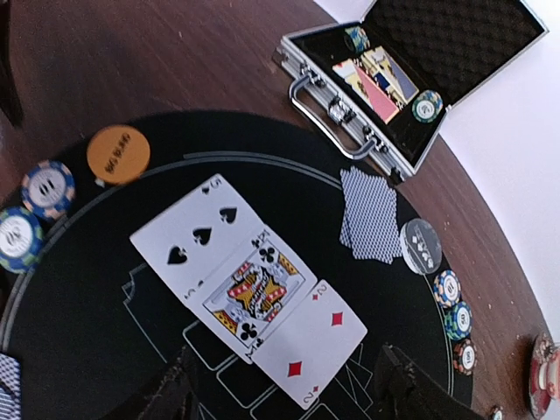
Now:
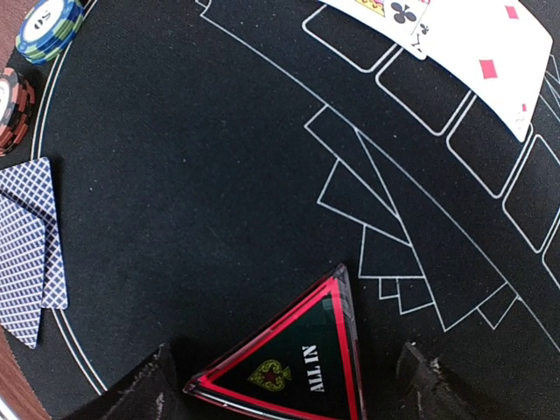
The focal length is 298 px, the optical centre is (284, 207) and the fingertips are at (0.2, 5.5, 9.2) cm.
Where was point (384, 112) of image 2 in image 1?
[216, 394]
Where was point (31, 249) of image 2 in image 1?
out of view
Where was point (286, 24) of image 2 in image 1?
[173, 329]
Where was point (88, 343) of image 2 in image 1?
out of view
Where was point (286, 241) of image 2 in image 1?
out of view
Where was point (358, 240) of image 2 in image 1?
out of view
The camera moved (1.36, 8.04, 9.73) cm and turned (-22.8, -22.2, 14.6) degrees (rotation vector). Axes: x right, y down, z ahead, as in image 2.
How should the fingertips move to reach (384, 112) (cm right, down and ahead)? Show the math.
Same point in image 1: (216, 394)
Lens distortion: too large to triangulate
Estimated depth ≈ 9.8 cm
Right of the camera ≈ 3.6 cm
Down from the camera ≈ -3.4 cm
From the fingertips = (right, down, depth) - fingertips = (3.6, -3.4, 9.8) - (0.2, 5.5, 9.2) = (3.4, -8.9, 0.6) cm
Would closing now pinch that exact spot? no
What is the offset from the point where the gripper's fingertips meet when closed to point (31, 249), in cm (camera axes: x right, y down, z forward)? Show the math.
Same point in image 1: out of view, so can't triangulate
Estimated depth ≈ 8.8 cm
Right of the camera ≈ -10.2 cm
Down from the camera ≈ 1.7 cm
From the fingertips = (right, down, depth) - fingertips = (-10.2, 1.7, 8.8) - (0.2, 5.5, 9.2) = (-10.4, -3.8, -0.4) cm
Would closing now pinch that exact spot? no
